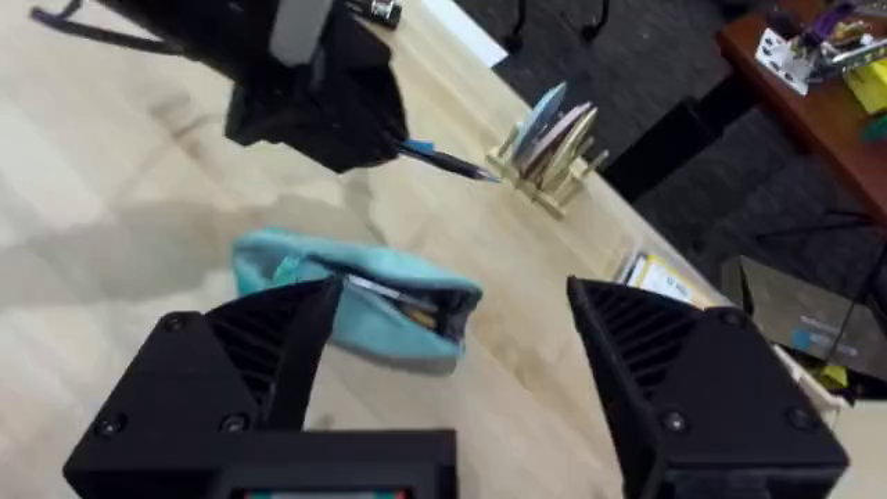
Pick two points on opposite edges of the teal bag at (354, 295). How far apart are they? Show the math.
Actual size ≈ 22.4 cm
Edges: (233, 256), (462, 330)
Apparent size = sqrt((462 - 233)^2 + (330 - 256)^2) = 241 px
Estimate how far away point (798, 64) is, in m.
1.250
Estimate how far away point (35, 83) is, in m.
0.500
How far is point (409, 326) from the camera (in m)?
0.446
